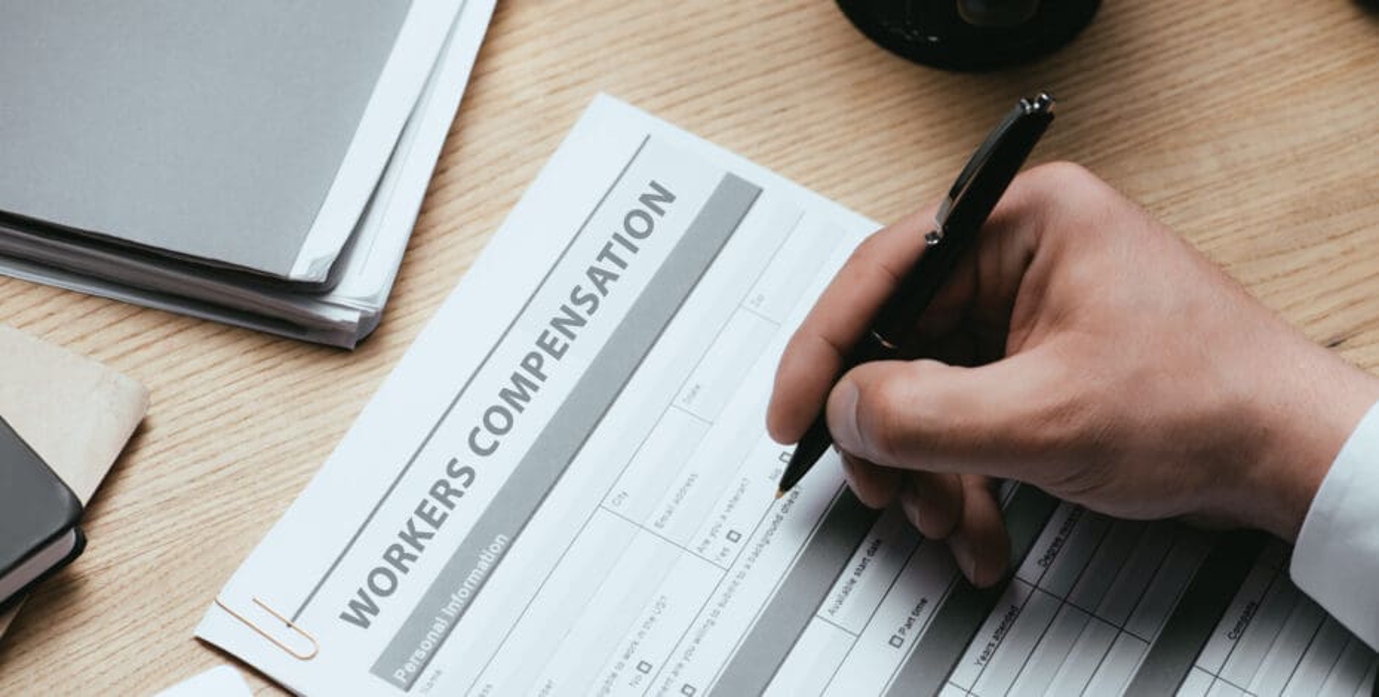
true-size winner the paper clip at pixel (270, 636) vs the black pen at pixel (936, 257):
The black pen
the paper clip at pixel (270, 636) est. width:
0.8 cm
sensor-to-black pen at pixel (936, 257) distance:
64.2 cm
